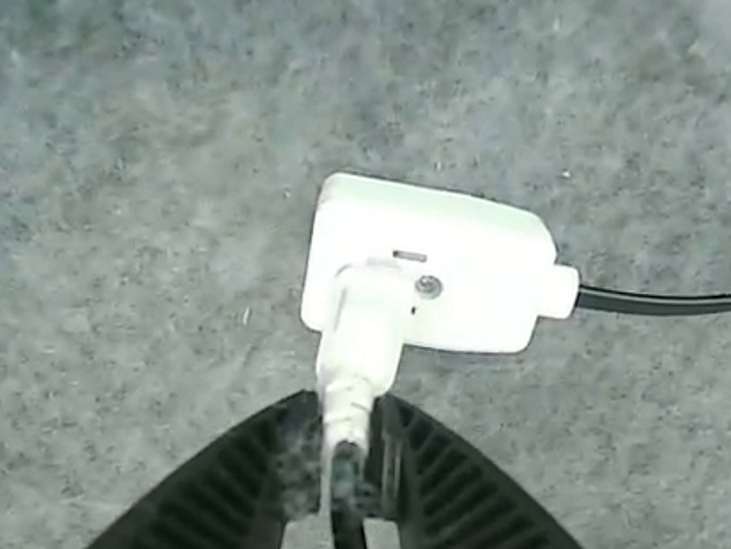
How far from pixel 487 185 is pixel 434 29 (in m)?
0.03

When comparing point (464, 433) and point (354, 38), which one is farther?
point (464, 433)

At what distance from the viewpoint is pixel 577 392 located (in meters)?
0.19

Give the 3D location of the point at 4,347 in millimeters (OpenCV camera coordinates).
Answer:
(-85, 17, 194)

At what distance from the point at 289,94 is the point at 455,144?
0.118 ft

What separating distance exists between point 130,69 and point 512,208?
0.275 ft

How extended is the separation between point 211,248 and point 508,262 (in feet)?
0.22

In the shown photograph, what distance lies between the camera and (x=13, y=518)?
0.22m

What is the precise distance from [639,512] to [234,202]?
5.29 inches

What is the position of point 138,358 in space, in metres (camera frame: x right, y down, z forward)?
(-0.054, 0.020, 0.194)

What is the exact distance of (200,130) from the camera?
0.17 metres

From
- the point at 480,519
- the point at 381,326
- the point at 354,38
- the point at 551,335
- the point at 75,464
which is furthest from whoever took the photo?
the point at 75,464

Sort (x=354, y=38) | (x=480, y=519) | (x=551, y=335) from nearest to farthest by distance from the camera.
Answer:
1. (x=480, y=519)
2. (x=354, y=38)
3. (x=551, y=335)

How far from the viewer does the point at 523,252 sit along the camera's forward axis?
0.16m

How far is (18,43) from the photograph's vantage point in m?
0.16

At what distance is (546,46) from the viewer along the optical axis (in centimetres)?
15.9

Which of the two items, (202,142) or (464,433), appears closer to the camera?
(202,142)

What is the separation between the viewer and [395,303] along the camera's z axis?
14.2 cm

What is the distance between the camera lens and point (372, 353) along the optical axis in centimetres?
13.5

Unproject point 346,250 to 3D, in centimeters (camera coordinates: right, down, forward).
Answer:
(-0.4, -0.5, 15.6)

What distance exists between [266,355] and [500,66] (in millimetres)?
86

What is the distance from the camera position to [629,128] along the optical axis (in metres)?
0.17

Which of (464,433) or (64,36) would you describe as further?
(464,433)
